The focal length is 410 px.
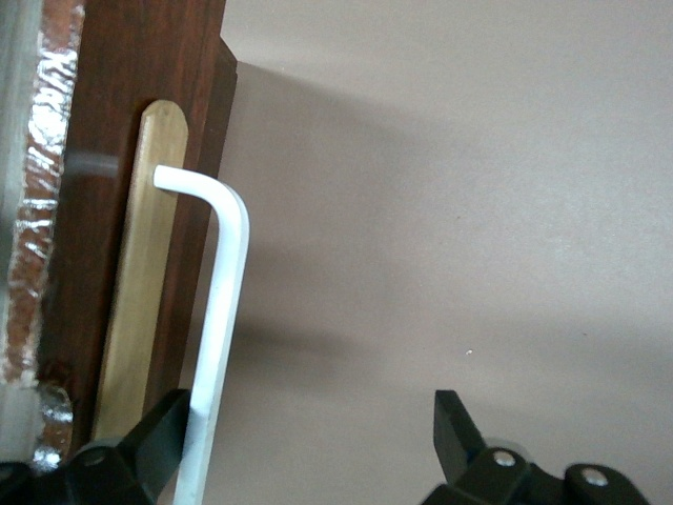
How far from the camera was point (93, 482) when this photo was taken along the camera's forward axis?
100 millimetres

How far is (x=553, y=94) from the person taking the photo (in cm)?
26.4

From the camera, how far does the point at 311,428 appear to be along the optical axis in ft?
0.946

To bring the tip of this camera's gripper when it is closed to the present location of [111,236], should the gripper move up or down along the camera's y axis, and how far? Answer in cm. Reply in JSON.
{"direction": "up", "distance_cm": 6.9}

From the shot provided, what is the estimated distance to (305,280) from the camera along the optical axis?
11.16 inches

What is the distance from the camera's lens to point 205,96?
18.2 cm

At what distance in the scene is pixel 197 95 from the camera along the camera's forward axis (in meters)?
0.173

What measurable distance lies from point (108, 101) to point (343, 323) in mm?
201

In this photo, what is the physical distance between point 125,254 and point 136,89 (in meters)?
0.054

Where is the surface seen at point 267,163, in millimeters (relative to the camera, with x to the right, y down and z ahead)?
(-50, -64, 281)

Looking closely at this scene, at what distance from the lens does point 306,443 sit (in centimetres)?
28.9

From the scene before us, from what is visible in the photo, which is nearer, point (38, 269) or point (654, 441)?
point (38, 269)

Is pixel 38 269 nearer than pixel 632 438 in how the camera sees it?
Yes

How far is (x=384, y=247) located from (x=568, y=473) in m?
0.190

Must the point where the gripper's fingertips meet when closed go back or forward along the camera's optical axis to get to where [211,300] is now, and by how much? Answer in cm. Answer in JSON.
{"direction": "back", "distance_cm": 2.9}

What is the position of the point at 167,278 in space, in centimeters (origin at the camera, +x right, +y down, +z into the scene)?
(-9.9, 1.2, 23.3)

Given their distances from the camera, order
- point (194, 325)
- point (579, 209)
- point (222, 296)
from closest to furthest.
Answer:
point (222, 296) < point (579, 209) < point (194, 325)

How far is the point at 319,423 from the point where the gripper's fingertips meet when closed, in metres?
0.135

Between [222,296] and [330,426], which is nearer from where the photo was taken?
[222,296]

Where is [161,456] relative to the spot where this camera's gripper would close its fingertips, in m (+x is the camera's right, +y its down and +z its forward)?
(-0.045, 0.000, -0.038)

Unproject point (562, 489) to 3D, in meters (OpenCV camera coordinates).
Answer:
(0.055, 0.057, 0.099)

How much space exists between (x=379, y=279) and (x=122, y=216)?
0.177 meters

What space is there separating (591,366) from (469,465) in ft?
0.693

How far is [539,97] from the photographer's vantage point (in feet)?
0.869

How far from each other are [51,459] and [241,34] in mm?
265

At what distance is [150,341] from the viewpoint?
0.519ft

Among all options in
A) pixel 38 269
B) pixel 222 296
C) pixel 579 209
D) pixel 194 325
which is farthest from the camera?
pixel 194 325
